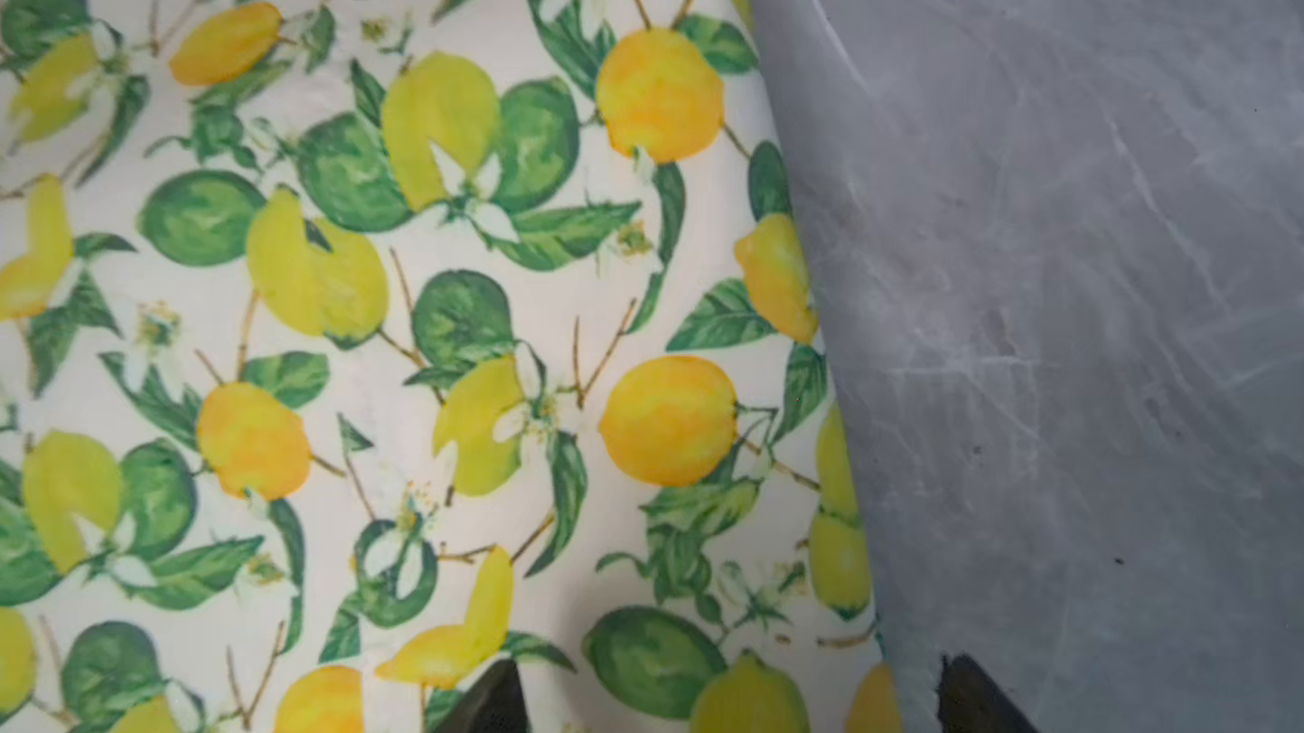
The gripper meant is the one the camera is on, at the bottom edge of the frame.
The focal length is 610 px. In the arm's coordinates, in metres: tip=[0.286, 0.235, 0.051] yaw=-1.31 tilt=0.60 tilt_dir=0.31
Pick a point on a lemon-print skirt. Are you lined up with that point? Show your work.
Lemon-print skirt: at (358, 380)
Where the gripper would land if lowered straight down: (740, 664)
Error right in the image ≈ -0.075 m
Error up in the image ≈ 0.047 m
Image right, in the arm's axes = (cos(yaw), sin(yaw)) = (cos(-1.31), sin(-1.31)) = (0.258, -0.966)
Image up, in the arm's axes = (-sin(yaw), cos(yaw)) = (0.966, 0.258)
Move = error right × image right + error up × image up = -0.075 × (0.258, -0.966) + 0.047 × (0.966, 0.258) = (0.026, 0.085) m
Goal = tip + move = (0.286, 0.235) + (0.026, 0.085) = (0.312, 0.320) m
Length of the move = √(0.026² + 0.085²) = 0.089 m
Lined up (within 0.02 m)? 0.089 ≥ 0.02, so no
